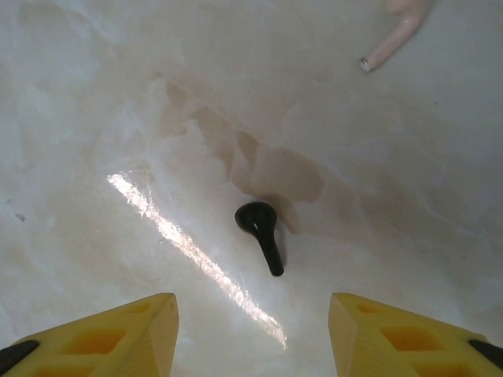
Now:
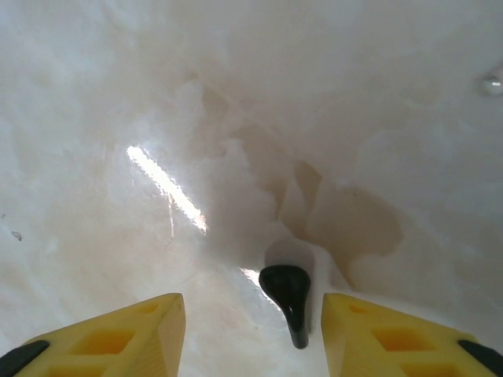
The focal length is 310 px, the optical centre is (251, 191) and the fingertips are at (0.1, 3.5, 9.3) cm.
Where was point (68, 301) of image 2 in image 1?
[63, 271]
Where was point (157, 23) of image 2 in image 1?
[131, 37]
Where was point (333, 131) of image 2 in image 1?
[262, 107]
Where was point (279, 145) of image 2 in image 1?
[225, 121]
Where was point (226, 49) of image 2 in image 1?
[181, 53]
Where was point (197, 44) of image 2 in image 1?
[160, 51]
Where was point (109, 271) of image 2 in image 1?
[98, 240]
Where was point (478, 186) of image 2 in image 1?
[369, 140]
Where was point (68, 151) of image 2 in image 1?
[64, 140]
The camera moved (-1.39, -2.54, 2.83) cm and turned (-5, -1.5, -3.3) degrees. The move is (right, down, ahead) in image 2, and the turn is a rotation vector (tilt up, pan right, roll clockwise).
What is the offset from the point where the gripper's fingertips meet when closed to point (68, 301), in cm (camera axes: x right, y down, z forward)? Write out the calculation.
Same point in image 1: (63, 271)
Lens distortion: small
With the camera's turn undone = (63, 271) rotated by (5, 1.5, 3.3) degrees = (74, 231)
Disparity in y = 231 − 301 = -70 px
Pixels from centre = 231 − 191 = 40 px
Depth = (focal length × move down − pixels from centre × move ahead) / disparity = (310 × (-2.54) − 40 × 2.83) / (-70) = (-787.4 − 113.2) / (-70) = -900.6 / (-70) = 12.9 cm
Right of the camera = (x − centre x) × depth / focal length = (68 − 251) × 12.9 / 310 = -7.6 cm
Down from the camera = (y − centre y) × depth / focal length = (301 − 191) × 12.9 / 310 = 4.6 cm
Offset = (right, down, depth) − fingertips = (-7.6, 4.6, 12.9) − (0.1, 3.5, 9.3) = (-7.7, 1.1, 3.6) cm
Is that point where the fingertips would close? no
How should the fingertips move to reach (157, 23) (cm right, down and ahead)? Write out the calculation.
Same point in image 1: (131, 37)
Lens distortion: small
With the camera's turn undone = (131, 37) rotated by (5, 1.5, 3.3) degrees = (145, -3)
Disparity in y = -3 − 23 = -26 px
Pixels from centre = -3 − 191 = -194 px
Depth = (focal length × move down − pixels from centre × move ahead) / disparity = (310 × (-2.54) − (-194) × 2.83) / (-26) = (-787.4 − (-549.02)) / (-26) = -238.38 / (-26) = 9.2 cm
Right of the camera = (x − centre x) × depth / focal length = (157 − 251) × 9.2 / 310 = -2.8 cm
Down from the camera = (y − centre y) × depth / focal length = (23 − 191) × 9.2 / 310 = -5.0 cm
Offset = (right, down, depth) − fingertips = (-2.8, -5.0, 9.2) − (0.1, 3.5, 9.3) = (-2.9, -8.5, -0.1) cm
Is that point where the fingertips would close? no
